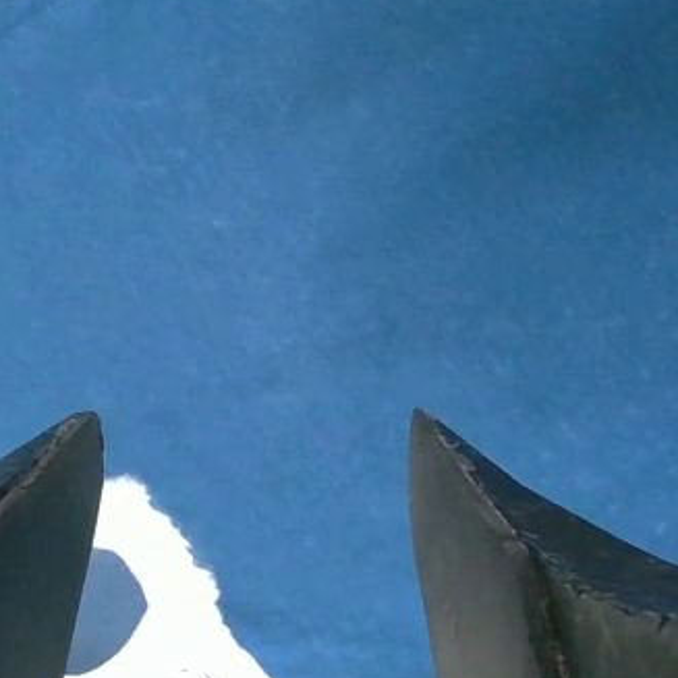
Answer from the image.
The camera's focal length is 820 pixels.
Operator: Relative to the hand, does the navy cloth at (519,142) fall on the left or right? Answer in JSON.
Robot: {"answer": "right"}
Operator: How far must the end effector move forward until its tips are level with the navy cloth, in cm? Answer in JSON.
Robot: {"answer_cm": 8.7}
